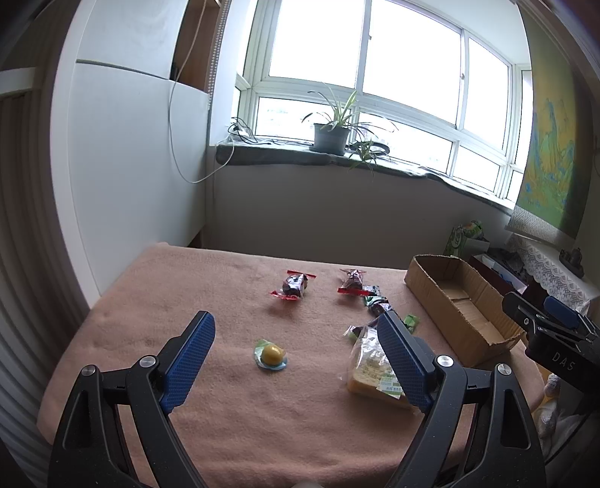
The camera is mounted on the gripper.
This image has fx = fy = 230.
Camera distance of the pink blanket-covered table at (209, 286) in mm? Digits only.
375
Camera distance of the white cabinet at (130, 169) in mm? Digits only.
353
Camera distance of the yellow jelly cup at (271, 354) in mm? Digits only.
255
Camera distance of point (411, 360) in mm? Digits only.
72
